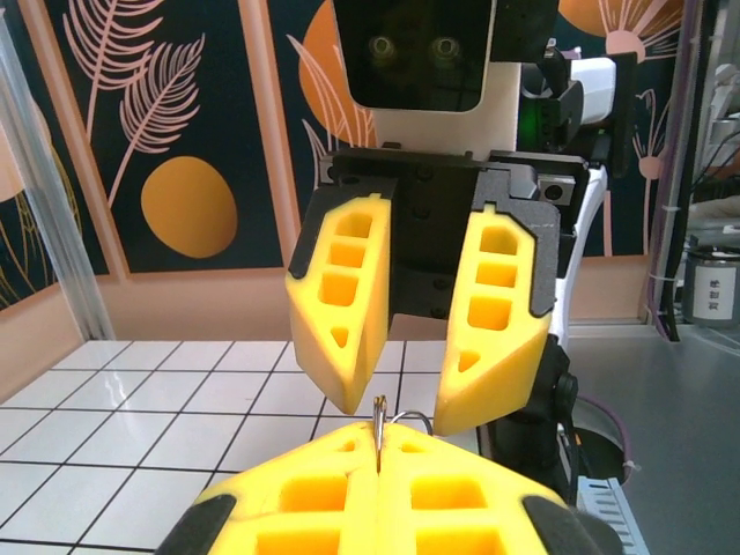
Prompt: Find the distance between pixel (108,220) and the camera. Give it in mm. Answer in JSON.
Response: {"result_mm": 826}

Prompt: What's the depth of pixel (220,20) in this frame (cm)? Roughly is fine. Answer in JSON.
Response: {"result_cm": 67}

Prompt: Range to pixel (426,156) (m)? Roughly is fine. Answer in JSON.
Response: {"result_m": 0.16}

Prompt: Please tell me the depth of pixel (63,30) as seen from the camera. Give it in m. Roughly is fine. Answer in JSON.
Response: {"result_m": 0.71}

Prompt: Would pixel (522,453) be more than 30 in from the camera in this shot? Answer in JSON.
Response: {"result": false}

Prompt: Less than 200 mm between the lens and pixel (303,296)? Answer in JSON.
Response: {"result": true}

